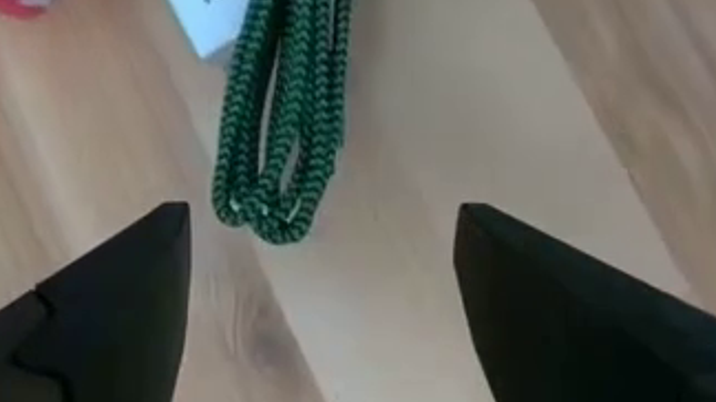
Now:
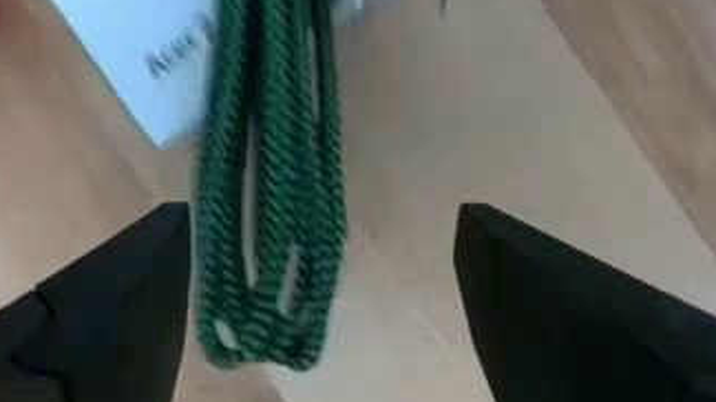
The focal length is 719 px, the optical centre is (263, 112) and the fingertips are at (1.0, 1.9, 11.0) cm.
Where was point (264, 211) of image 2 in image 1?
[278, 110]
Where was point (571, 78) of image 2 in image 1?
[541, 50]
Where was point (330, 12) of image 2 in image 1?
out of view
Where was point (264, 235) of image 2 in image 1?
[274, 126]
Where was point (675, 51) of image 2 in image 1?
[627, 36]
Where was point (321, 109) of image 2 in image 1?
[333, 45]
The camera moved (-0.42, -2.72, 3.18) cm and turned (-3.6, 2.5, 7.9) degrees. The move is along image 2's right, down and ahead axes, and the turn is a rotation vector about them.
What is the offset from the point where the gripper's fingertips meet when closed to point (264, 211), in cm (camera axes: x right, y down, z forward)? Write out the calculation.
In image 1: (278, 110)
Lens distortion: small
Without the rotation = (278, 110) rotated by (3.6, -2.5, -7.9) degrees = (243, 65)
Shift in y = 65 - 211 = -146 px
Pixels from centre = 65 - 112 = -47 px
Depth = (focal length · move down - pixels from centre · move ahead) / shift = (719 · (-2.72) - (-47) · 3.18) / (-146) = (-1955.68 - (-149.46)) / (-146) = -1806.22 / (-146) = 12.4 cm
Right of the camera = (x - centre x) · depth / focal length = (264 - 263) · 12.4 / 719 = 0.0 cm
Down from the camera = (y - centre y) · depth / focal length = (211 - 112) · 12.4 / 719 = 1.7 cm
Offset = (right, down, depth) - fingertips = (0.0, 1.7, 12.4) - (1.0, 1.9, 11.0) = (-1.0, -0.2, 1.4) cm
Between the fingers? maybe
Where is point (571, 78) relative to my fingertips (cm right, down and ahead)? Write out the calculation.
In image 1: (541, 50)
Lens distortion: small
Without the rotation = (541, 50) rotated by (3.6, -2.5, -7.9) degrees = (494, -30)
Shift in y = -30 - 78 = -108 px
Pixels from centre = -30 - 112 = -142 px
Depth = (focal length · move down - pixels from centre · move ahead) / shift = (719 · (-2.72) - (-142) · 3.18) / (-108) = (-1955.68 - (-451.56)) / (-108) = -1504.12 / (-108) = 13.9 cm
Right of the camera = (x - centre x) · depth / focal length = (571 - 263) · 13.9 / 719 = 6.0 cm
Down from the camera = (y - centre y) · depth / focal length = (78 - 112) · 13.9 / 719 = -0.7 cm
Offset = (right, down, depth) - fingertips = (6.0, -0.7, 13.9) - (1.0, 1.9, 11.0) = (5.0, -2.6, 2.9) cm
Between the fingers? no
